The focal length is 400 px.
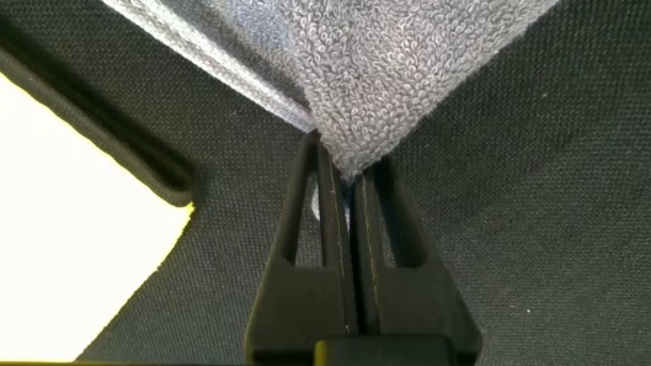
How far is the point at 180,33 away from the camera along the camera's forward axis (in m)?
0.12

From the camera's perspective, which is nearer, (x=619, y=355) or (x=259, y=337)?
(x=259, y=337)

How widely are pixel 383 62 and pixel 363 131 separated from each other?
21mm

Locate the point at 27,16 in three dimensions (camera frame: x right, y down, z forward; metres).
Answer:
(-0.093, -0.052, 0.117)

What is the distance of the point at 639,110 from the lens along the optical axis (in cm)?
12.4

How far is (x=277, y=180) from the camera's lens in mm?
135

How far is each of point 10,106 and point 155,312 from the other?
95 millimetres

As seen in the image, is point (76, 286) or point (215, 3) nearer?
point (215, 3)

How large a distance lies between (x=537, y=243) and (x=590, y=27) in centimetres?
7.1

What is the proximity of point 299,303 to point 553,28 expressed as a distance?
0.10m

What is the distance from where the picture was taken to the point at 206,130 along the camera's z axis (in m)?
0.13

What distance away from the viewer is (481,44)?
119 mm

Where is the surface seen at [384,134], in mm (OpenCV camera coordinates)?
(18, -14, 120)

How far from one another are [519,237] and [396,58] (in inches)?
3.01

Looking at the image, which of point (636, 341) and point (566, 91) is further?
point (636, 341)

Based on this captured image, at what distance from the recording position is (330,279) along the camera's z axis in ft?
0.29

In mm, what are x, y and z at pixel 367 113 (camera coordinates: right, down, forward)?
(12, -21, 120)

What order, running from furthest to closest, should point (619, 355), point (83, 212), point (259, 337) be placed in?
point (619, 355) → point (83, 212) → point (259, 337)

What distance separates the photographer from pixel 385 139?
0.396 feet

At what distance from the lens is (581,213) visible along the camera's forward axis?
139 mm

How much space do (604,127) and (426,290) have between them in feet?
0.28

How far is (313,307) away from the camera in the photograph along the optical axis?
0.08 metres

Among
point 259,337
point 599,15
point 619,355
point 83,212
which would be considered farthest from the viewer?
point 619,355
